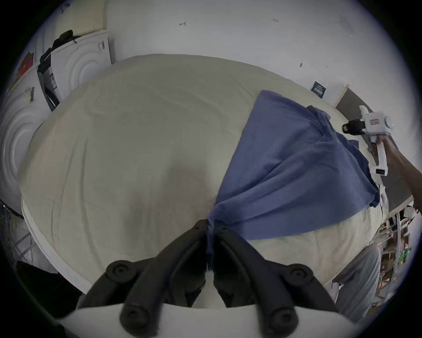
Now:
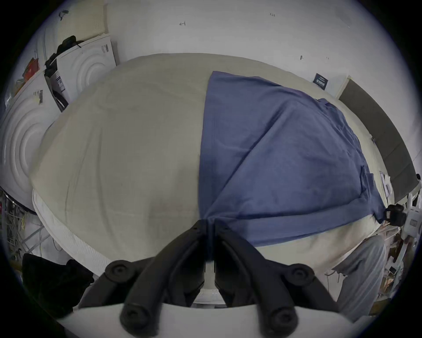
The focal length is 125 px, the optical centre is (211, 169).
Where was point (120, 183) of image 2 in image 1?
[106, 214]
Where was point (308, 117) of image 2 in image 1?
[313, 132]
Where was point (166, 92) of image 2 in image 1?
[160, 98]
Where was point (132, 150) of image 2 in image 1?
[119, 172]
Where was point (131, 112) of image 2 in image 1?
[119, 121]
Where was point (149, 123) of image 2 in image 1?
[138, 137]
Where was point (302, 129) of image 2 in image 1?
[308, 146]
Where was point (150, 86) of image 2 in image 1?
[143, 90]
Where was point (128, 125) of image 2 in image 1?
[115, 138]
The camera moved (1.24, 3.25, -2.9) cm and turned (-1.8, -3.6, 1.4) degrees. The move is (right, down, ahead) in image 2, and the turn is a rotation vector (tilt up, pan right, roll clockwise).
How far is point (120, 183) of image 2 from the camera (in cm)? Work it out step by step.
In image 1: (106, 214)
Lens distortion: too large to triangulate
Depth: about 14.5 cm
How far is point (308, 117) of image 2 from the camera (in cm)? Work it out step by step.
In image 1: (313, 132)
Lens distortion: too large to triangulate
Depth: about 25.8 cm
